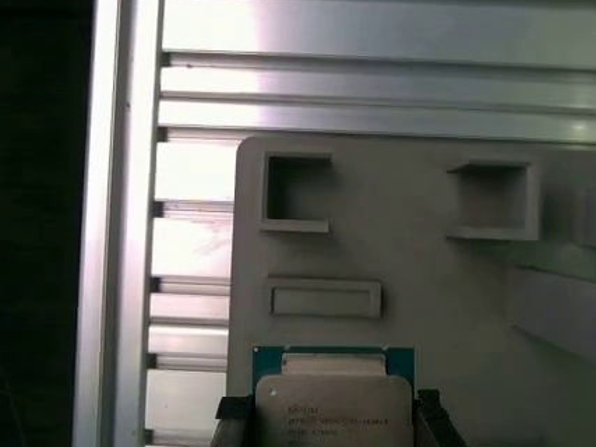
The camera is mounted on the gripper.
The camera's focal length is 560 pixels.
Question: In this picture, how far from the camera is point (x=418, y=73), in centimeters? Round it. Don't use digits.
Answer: Twenty-nine centimetres.

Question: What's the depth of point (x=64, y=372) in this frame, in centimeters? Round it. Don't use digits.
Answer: One hundred thirteen centimetres.

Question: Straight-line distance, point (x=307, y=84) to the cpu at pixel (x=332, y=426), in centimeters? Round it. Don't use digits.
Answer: Nineteen centimetres.

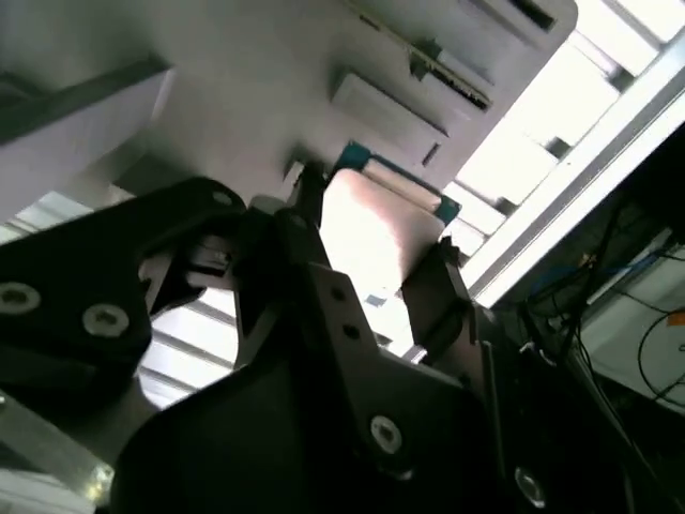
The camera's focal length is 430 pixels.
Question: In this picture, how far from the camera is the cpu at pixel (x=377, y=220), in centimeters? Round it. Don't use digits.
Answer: Fourteen centimetres.

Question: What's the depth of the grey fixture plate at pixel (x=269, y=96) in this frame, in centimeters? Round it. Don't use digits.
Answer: Twenty centimetres.

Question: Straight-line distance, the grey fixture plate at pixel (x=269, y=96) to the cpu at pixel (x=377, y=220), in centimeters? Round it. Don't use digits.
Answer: Ten centimetres.

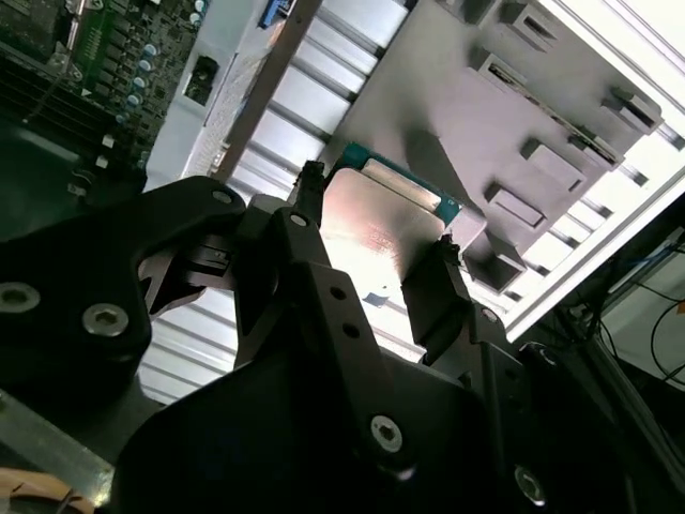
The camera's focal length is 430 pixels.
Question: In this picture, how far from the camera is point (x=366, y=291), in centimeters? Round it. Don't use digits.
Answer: Sixteen centimetres.

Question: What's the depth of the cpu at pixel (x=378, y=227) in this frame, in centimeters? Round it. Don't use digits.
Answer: Fourteen centimetres.

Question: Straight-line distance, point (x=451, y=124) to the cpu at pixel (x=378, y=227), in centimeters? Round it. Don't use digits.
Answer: Twenty-four centimetres.

